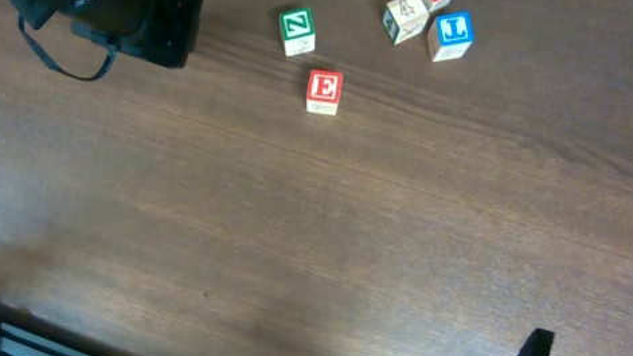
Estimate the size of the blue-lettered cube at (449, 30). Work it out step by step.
Actual size ≈ 3.9 cm
Edges: (447, 15), (453, 57)
Apparent size = sqrt((453 - 447)^2 + (57 - 15)^2) = 42 px
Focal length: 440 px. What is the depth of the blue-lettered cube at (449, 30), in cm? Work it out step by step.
Distance from the camera = focal length * actual size / apparent size = 440 * 3.9 / 42 = 40.9 cm
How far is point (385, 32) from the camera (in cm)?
44.4
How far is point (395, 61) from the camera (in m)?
0.44
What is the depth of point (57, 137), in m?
0.47
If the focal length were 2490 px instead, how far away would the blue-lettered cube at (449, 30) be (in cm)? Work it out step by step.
Distance from the camera = focal length * actual size / apparent size = 2490 * 3.9 / 42 = 231.2 cm
